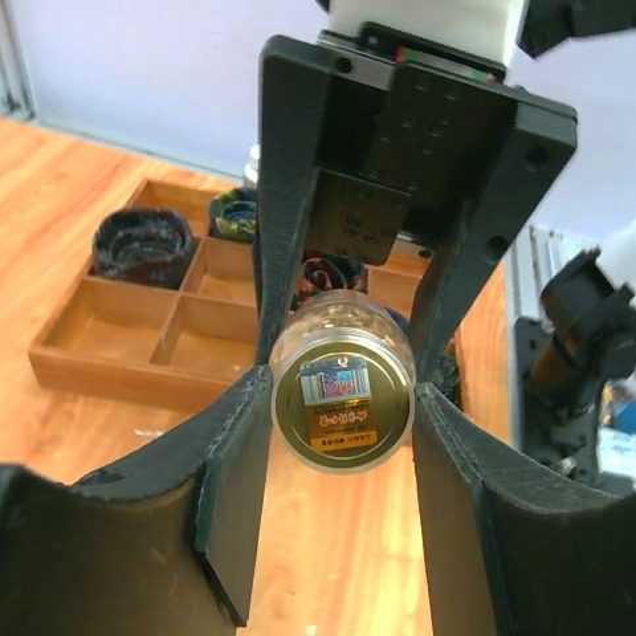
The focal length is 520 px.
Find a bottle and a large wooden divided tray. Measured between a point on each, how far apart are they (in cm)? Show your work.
Bottle: at (342, 358), depth ~ 13.9 cm
Large wooden divided tray: at (118, 341), depth ~ 45.8 cm
Difference across the image ~ 20.1 cm
Depth difference = 45.8 - 13.9 = 31.9 cm
Total distance = sqrt(difference across the image**2 + depth difference**2) = sqrt(20.1**2 + 31.9**2) = 37.7 cm
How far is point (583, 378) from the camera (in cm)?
44.9
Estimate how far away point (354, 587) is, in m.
0.353
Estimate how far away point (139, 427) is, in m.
0.406
